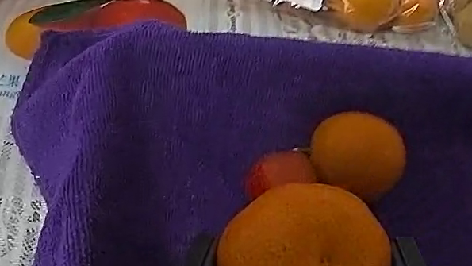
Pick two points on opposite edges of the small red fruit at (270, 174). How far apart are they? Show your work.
True span ~ 2.2 cm
Edges: (245, 181), (310, 163)
Span in the image = sqrt((310 - 245)**2 + (181 - 163)**2) = 67 px
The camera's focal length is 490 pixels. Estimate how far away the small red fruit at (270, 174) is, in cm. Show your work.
Depth = focal length * true span / span in the image = 490 * 2.2 / 67 = 16.1 cm
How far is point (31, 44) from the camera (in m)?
0.186
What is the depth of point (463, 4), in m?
0.256
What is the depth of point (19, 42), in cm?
18.6
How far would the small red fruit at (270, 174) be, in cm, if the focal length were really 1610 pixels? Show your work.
Depth = focal length * true span / span in the image = 1610 * 2.2 / 67 = 52.9 cm
